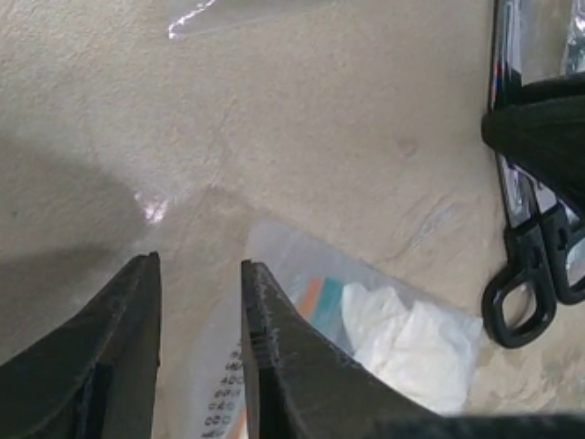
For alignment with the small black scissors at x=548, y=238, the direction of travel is right.
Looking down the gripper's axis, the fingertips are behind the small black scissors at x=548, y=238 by 6.3 cm.
